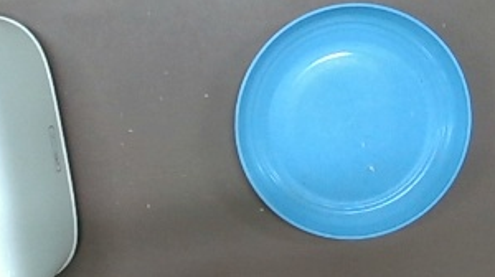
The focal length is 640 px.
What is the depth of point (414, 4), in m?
0.55
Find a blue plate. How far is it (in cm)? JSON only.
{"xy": [352, 127], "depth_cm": 55.3}
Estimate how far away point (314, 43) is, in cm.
53.8
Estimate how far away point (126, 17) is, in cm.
54.5
